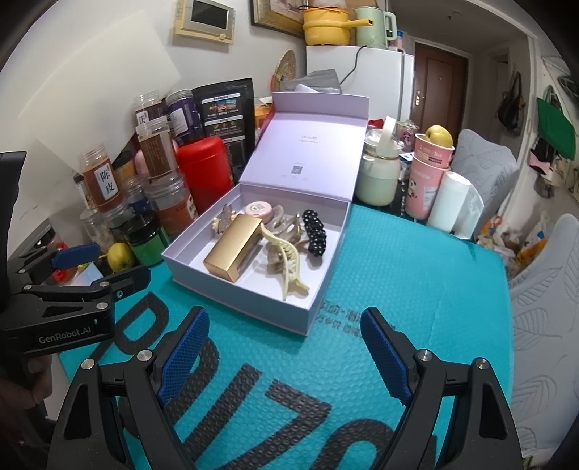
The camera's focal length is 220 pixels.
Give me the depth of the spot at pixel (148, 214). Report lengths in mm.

The depth of the spot at pixel (148, 214) is 335 millimetres.

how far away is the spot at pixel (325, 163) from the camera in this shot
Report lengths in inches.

The camera is separated from the spot at pixel (325, 163) by 15.3 inches.

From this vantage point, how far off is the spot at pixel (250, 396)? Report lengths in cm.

Seen from the camera, the spot at pixel (250, 396) lies at a depth of 19.8 centimetres.

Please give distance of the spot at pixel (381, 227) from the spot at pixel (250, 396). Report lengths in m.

The direct distance between the spot at pixel (381, 227) and the spot at pixel (250, 396) works out to 0.344 metres.

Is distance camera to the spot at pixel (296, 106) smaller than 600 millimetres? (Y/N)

Y

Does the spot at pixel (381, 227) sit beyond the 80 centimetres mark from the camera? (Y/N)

N

